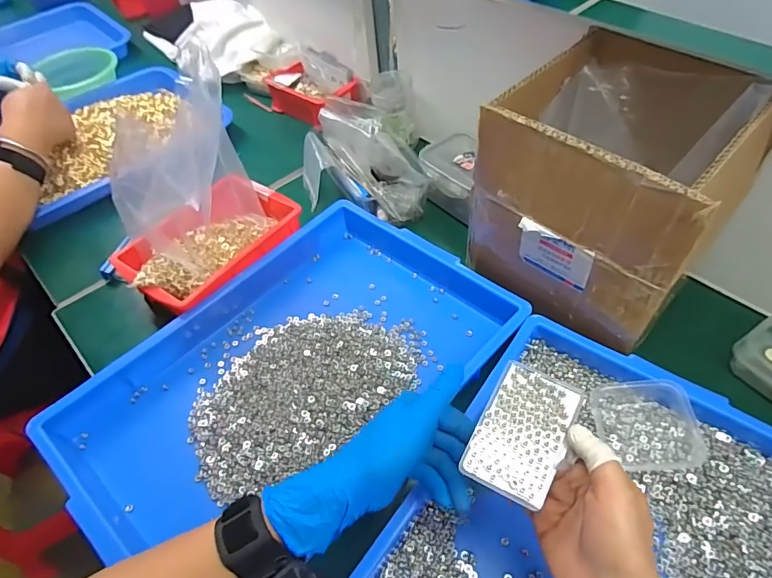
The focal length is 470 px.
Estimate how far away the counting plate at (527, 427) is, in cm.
33.5
